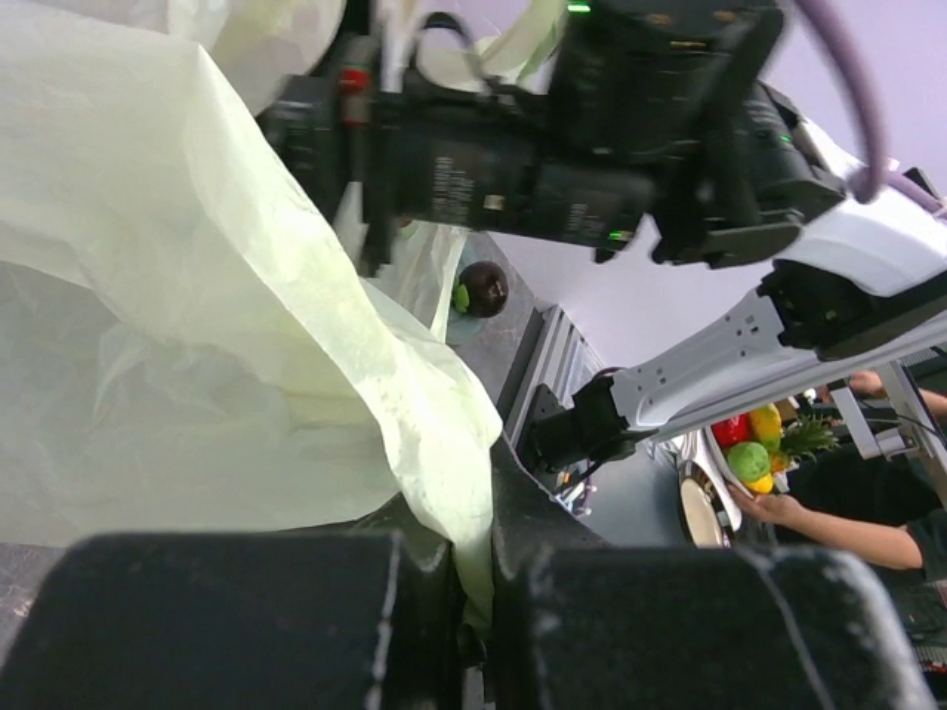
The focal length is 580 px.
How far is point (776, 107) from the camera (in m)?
0.263
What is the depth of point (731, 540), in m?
1.066
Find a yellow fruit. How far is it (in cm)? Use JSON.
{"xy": [764, 420], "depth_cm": 119.1}
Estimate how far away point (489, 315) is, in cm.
69.2
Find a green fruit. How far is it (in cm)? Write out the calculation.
Pixel: (747, 459)
Endpoints: (747, 443), (747, 481)
Span in the image = 481 - 443 = 38 px
Physical span ≈ 7.8 cm
Depth = focal length * physical span / span in the image = 580 * 7.8 / 38 = 119.1 cm
